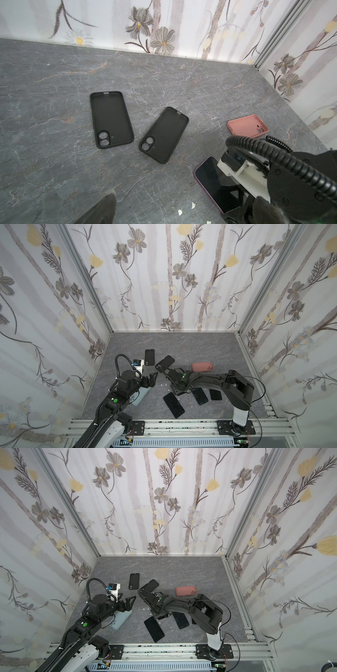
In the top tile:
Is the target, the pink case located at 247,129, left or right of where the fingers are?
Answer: right
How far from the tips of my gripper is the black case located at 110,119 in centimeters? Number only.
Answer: 29.1
